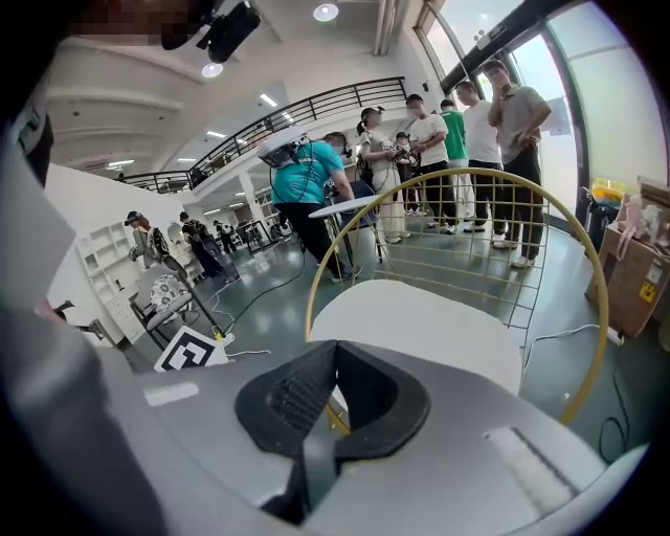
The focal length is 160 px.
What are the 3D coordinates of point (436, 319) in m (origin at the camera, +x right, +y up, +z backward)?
(0.200, -0.109, -0.276)

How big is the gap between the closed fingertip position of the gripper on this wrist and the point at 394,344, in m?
0.218

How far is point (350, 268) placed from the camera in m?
1.421

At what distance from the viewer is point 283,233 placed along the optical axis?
13.862ft

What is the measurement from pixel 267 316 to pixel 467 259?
1755 mm

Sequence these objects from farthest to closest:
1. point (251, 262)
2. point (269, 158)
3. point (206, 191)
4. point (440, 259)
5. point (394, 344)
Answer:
point (206, 191) → point (251, 262) → point (440, 259) → point (269, 158) → point (394, 344)

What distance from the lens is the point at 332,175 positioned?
1071 millimetres

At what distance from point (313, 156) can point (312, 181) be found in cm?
18.5

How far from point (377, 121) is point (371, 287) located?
1860 mm

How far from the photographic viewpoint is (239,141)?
3.505 metres

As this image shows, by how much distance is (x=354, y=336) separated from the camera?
1.011 feet

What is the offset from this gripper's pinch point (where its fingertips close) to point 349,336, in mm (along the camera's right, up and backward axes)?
(34, -95, -205)

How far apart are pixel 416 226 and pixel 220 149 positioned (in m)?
5.770

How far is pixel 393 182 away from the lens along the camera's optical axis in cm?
150.4

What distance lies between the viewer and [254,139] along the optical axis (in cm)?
355.9

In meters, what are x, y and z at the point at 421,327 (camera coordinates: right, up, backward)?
(0.167, -0.121, -0.276)

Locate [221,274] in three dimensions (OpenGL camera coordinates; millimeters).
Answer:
(-2217, -186, -2671)

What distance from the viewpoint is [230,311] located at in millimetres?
1378

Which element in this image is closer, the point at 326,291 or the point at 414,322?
the point at 414,322

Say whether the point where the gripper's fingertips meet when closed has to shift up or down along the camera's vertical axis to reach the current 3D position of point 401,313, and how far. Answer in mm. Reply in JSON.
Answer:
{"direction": "down", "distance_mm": 52}

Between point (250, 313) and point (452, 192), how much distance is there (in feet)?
8.050

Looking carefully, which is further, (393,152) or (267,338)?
(393,152)

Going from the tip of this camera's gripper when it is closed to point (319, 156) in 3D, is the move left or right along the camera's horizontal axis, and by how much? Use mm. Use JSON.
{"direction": "left", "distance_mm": 107}

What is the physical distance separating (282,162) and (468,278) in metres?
1.584

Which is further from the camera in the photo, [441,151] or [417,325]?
[441,151]

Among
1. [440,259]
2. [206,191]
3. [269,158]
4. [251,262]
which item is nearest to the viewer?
[269,158]

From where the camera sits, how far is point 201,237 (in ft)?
7.923
